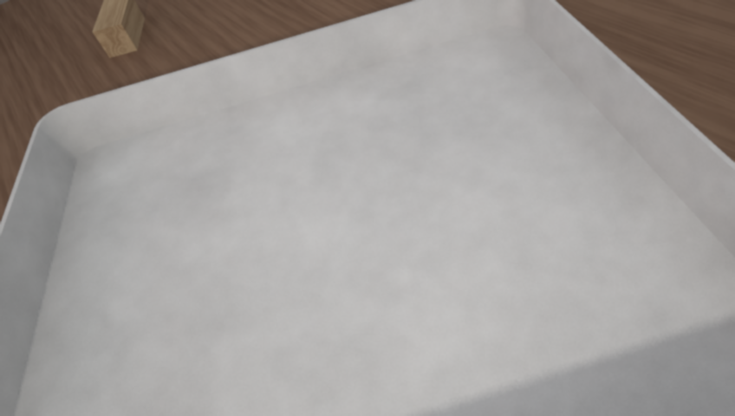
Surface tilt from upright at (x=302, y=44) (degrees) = 0
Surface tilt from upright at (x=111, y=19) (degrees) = 90
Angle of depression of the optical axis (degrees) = 49
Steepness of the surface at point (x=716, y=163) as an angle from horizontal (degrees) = 90
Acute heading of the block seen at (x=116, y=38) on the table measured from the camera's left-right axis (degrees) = 79
